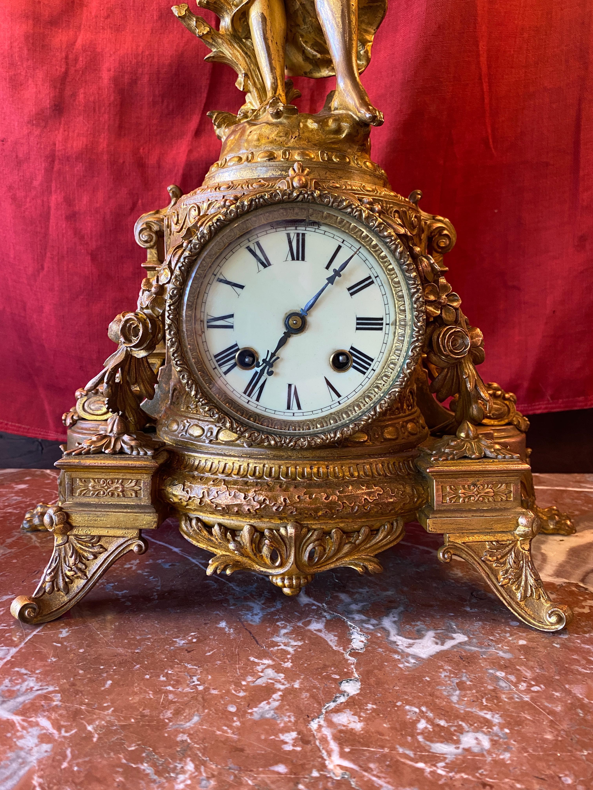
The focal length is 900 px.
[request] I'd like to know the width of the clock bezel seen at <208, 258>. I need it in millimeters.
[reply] Maybe 114 millimeters.
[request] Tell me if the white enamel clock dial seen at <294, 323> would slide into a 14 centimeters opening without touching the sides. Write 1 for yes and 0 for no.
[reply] 1
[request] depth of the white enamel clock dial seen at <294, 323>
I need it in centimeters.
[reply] The camera is 40.5 centimeters from the white enamel clock dial seen at <294, 323>.
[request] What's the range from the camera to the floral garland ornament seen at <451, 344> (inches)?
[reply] 16.2 inches.
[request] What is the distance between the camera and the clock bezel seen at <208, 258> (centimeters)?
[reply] Around 40.0 centimeters.
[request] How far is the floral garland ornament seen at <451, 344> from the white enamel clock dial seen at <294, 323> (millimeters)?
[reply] They're about 73 millimeters apart.
